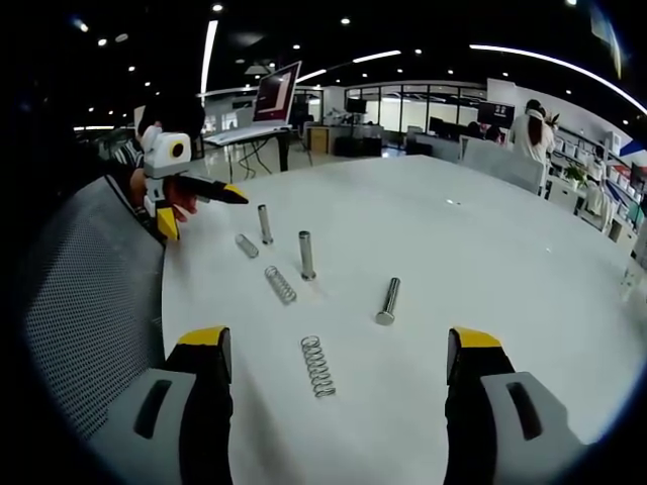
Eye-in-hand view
**What's the camera's distance to point (247, 110), in centimetres?**
447.0

**From where this photo was taken, how far away is point (351, 252), in centimetres?**
29.1

**How much distance separates the camera from point (499, 352), in centimetres?**
6.5

**Say the depth of point (444, 254). Answer in centimetres.**
28.2

**Between point (228, 288) and point (403, 416), which is at greater depth?**
point (228, 288)

**is point (374, 102) further away than 300 cm from cam
(Y/N)**
Y

**For the log: distance between point (351, 252) and point (499, 352), in centimetres?**
23.5

